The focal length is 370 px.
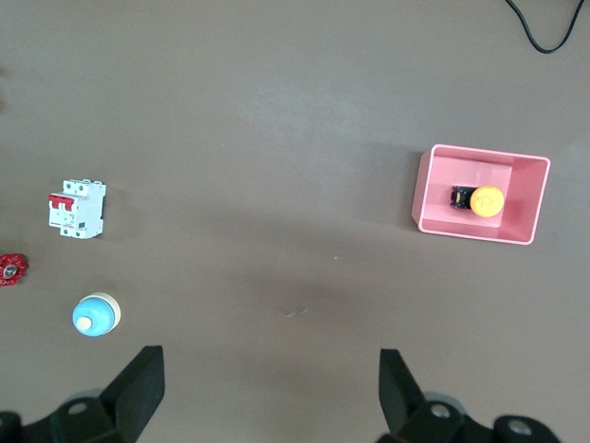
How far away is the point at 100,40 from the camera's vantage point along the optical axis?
51.3 centimetres

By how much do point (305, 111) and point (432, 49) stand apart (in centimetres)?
18.8

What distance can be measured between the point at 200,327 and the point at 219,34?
1.406 feet

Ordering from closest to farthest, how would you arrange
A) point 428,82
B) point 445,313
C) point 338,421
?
1. point 428,82
2. point 445,313
3. point 338,421

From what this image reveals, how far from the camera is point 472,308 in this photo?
0.541 m

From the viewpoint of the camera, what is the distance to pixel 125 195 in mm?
543

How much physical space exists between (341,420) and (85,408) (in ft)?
1.833

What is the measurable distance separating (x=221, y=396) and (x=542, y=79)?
661 millimetres

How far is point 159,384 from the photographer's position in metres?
0.148

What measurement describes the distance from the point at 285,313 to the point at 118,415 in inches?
17.86

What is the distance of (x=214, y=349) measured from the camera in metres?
0.573

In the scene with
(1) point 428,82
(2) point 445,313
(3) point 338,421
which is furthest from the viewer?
(3) point 338,421

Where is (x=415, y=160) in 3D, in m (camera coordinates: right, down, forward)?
(0.170, -0.085, 0.514)

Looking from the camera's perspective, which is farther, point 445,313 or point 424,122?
point 445,313

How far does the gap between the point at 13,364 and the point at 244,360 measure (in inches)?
15.00

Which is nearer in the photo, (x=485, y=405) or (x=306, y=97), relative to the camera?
(x=306, y=97)

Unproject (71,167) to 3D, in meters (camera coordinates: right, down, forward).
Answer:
(-0.329, -0.080, 0.542)

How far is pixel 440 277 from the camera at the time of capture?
1.760 ft

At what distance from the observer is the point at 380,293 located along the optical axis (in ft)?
1.788

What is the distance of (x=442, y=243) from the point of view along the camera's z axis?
52.9 cm

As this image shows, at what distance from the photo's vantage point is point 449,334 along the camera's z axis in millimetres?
549

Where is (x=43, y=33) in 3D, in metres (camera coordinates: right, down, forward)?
(-0.352, -0.263, 0.516)

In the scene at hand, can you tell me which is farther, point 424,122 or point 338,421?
point 338,421
